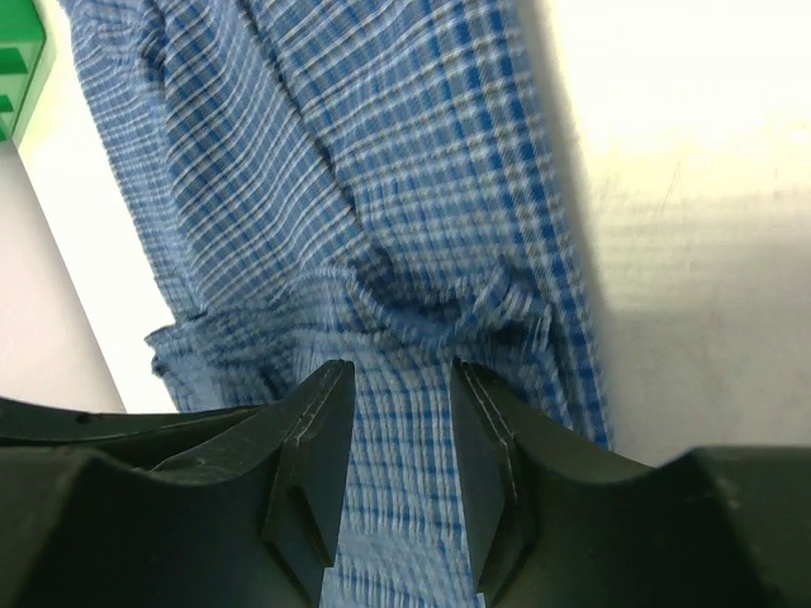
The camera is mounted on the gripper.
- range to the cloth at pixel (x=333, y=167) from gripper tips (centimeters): 6
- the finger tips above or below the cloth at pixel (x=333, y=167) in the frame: below
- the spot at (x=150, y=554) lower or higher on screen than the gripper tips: lower
